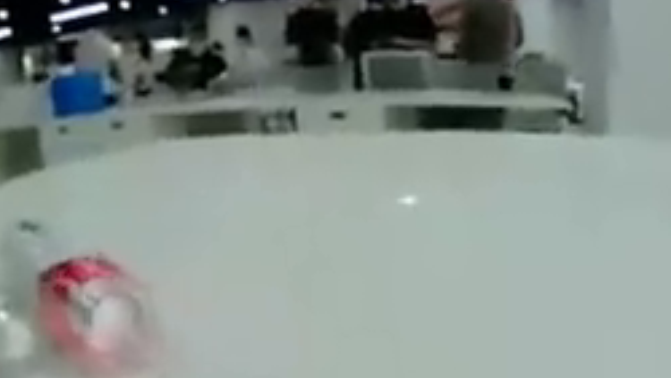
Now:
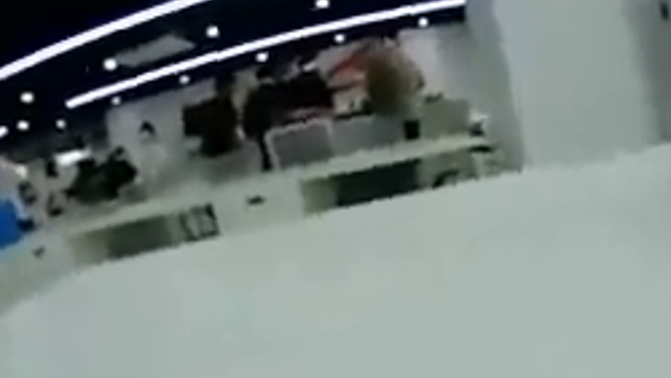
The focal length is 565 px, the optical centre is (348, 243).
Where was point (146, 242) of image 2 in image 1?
[221, 129]
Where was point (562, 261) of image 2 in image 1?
[605, 211]
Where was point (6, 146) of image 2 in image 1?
[105, 22]
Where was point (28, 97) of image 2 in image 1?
out of view
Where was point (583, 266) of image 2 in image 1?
[623, 219]
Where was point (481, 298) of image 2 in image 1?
[521, 223]
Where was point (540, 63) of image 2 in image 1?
[643, 43]
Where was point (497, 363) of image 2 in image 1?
[516, 269]
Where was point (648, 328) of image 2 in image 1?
[661, 275]
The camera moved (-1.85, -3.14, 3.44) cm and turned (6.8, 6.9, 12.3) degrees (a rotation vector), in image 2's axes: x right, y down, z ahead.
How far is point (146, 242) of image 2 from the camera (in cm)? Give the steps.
Same point in image 1: (221, 129)
Lens distortion: too large to triangulate
Depth by eye ~ 285.9 cm
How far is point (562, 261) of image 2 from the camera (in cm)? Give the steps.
Same point in image 1: (605, 211)
Lens distortion: too large to triangulate
Depth by eye ~ 50.3 cm
